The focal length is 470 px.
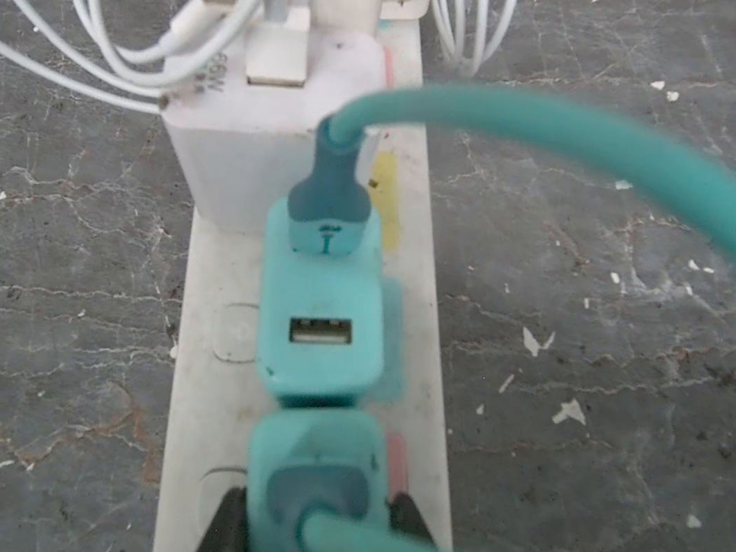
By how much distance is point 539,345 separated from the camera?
0.177 m

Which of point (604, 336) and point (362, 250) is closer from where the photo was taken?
point (362, 250)

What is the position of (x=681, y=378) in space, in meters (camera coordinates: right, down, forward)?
(0.109, 0.033, 0.179)

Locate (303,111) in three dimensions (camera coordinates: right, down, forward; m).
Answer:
(-0.015, -0.034, 0.099)

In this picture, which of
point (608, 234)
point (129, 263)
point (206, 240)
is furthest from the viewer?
point (608, 234)

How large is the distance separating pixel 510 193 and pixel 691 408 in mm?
93

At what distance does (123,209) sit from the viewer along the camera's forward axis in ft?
0.570

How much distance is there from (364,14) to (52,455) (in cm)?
15.8

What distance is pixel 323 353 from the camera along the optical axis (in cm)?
9.3

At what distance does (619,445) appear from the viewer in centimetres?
17.0

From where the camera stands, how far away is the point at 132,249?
17.0cm

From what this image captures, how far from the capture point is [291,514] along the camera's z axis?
0.258 feet

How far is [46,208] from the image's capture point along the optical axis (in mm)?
171

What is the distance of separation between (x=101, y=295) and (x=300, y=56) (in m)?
0.119

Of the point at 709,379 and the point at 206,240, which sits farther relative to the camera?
the point at 709,379

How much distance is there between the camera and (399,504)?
9.6 centimetres

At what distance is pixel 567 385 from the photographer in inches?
6.85

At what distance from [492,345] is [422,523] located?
0.091m

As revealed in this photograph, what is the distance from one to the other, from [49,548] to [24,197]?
118 millimetres

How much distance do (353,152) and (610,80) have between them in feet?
0.643

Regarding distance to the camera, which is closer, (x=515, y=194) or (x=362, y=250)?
(x=362, y=250)

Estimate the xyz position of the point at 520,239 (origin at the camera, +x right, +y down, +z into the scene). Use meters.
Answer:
(0.058, -0.014, 0.188)

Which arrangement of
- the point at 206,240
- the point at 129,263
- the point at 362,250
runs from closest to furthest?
1. the point at 362,250
2. the point at 206,240
3. the point at 129,263
